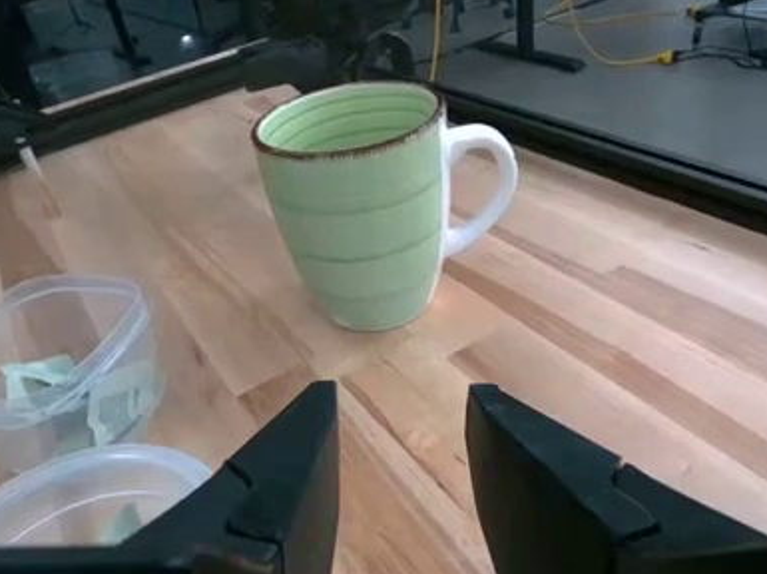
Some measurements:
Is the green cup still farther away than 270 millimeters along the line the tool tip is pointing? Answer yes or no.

No.

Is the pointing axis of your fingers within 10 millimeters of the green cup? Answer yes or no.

No.

